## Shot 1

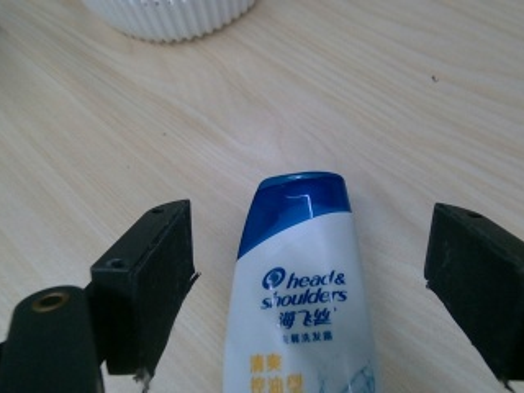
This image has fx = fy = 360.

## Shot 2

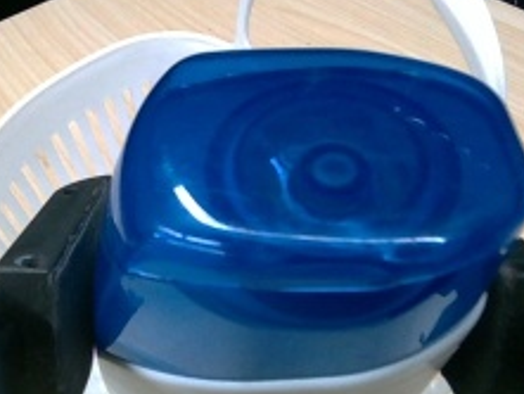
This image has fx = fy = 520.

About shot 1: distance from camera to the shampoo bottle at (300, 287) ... 14 cm
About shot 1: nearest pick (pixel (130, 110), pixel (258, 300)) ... pixel (258, 300)
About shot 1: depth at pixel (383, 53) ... 23 cm
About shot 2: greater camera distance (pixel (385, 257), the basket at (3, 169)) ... the basket at (3, 169)
